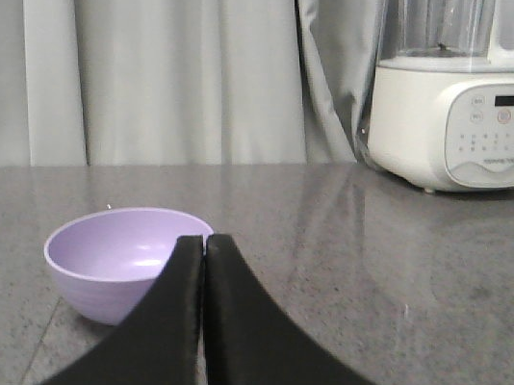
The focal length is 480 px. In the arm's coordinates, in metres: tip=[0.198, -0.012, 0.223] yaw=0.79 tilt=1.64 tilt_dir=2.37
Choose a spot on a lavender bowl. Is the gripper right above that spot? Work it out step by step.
Lavender bowl: pixel (106, 256)
Spot straight below the gripper: below the picture
Error right in the picture ≈ -0.076 m
Error up in the picture ≈ 0.277 m
Picture right, in the arm's axes = (cos(yaw), sin(yaw)) = (cos(0.79), sin(0.79)) = (0.704, 0.710)
Picture up, in the arm's axes = (-sin(yaw), cos(yaw)) = (-0.710, 0.704)
Move = error right × picture right + error up × picture up = -0.076 × (0.704, 0.710) + 0.277 × (-0.710, 0.704) = (-0.250, 0.141) m
New position = tip + move = (0.198, -0.012) + (-0.250, 0.141) = (-0.052, 0.129) m
Length of the move = √((-0.250)² + 0.141²) = 0.287 m
Lined up (within 0.02 m)? 0.287 ≥ 0.02, so no
